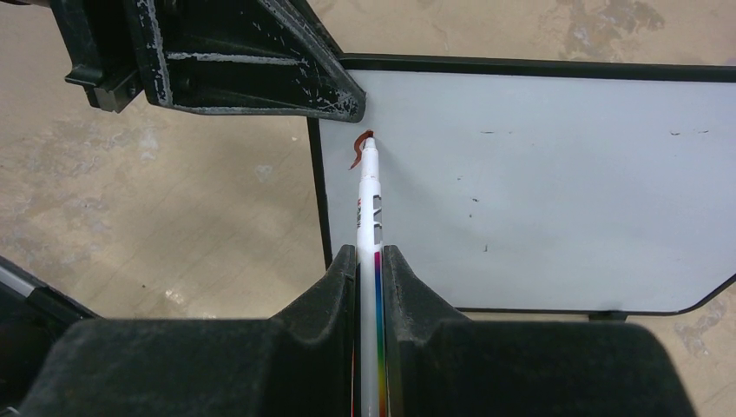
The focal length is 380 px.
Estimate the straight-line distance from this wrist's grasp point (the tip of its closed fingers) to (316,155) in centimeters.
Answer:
7.4

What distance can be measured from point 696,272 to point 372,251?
268 mm

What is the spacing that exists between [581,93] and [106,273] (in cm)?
38.0

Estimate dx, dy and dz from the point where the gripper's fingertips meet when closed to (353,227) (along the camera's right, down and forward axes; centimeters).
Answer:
(-1.2, -0.7, 9.2)

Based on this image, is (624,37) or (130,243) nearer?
(130,243)

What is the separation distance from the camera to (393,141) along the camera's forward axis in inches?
7.57

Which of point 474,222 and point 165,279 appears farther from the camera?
point 165,279

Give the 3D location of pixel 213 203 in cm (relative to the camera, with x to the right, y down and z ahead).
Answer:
(-14.5, -1.0, 33.9)

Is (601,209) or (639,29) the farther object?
(639,29)

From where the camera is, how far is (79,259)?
32.7 centimetres

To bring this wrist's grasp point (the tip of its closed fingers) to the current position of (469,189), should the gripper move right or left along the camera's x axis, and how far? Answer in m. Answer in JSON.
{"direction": "right", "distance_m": 0.056}

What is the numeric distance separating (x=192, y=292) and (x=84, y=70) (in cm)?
23.7

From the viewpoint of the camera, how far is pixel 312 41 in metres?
0.15

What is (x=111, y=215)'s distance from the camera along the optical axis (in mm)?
334

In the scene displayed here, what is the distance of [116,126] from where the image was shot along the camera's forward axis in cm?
34.4

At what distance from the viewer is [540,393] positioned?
3.0cm

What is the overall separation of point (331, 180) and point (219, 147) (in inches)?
7.24

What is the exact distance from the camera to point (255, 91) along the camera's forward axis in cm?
15.9

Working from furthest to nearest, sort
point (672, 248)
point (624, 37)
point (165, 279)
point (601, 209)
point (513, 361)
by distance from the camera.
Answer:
1. point (624, 37)
2. point (165, 279)
3. point (672, 248)
4. point (601, 209)
5. point (513, 361)

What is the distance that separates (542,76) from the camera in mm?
165

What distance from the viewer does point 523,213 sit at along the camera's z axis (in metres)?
0.23

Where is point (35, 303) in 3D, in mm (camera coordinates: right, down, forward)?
(-290, 75, 317)

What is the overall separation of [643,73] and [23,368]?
43.0 centimetres

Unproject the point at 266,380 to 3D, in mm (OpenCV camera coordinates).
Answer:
(-9, 14, 31)

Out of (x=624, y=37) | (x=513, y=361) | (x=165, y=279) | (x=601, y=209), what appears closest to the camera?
(x=513, y=361)

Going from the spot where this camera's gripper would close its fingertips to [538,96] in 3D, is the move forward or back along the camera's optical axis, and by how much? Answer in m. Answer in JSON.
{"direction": "forward", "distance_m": 0.023}

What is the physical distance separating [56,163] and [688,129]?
1.540 ft
